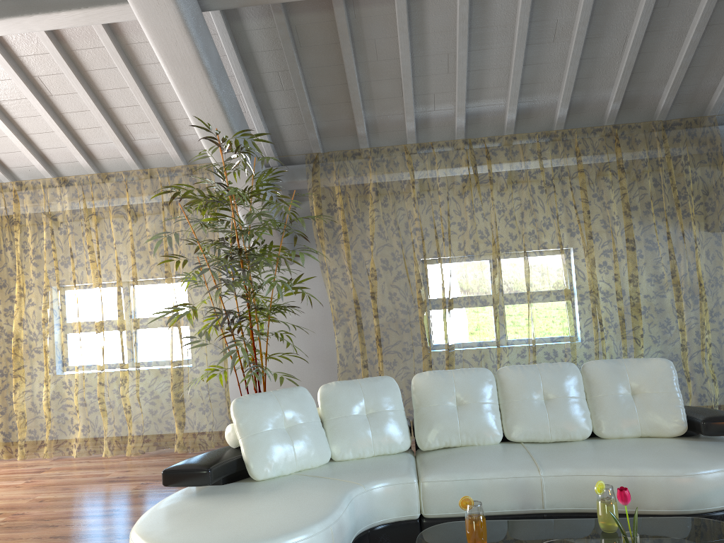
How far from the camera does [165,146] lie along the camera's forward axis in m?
5.56

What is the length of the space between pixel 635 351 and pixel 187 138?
11397 millimetres

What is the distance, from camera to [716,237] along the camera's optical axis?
407 inches

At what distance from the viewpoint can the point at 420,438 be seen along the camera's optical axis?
3.43 meters

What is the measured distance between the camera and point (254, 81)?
4996 millimetres

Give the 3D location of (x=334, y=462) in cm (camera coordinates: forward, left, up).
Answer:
(335, 15, -102)

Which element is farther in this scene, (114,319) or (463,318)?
(114,319)

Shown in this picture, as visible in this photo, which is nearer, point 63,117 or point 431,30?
point 431,30

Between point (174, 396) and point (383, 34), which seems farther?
point (174, 396)

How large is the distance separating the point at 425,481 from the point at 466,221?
813 centimetres

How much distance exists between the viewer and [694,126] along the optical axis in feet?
34.1

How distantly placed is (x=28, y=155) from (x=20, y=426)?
17609mm

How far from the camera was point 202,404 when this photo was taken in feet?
40.7

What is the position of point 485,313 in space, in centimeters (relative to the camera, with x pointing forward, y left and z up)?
(1086, -214, -73)

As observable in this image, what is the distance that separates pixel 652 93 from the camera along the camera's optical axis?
17.1 feet

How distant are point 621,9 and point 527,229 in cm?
662

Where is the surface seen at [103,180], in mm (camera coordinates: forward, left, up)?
(13559, 5589, 1965)

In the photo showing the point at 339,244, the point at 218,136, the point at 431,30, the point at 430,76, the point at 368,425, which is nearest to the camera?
the point at 368,425

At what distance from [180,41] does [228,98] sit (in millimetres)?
652

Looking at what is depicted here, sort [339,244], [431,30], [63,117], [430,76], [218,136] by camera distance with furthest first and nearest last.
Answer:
[339,244], [63,117], [430,76], [431,30], [218,136]

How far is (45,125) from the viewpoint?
5.39 m

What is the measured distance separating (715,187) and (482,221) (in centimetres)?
380

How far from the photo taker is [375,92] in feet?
16.8
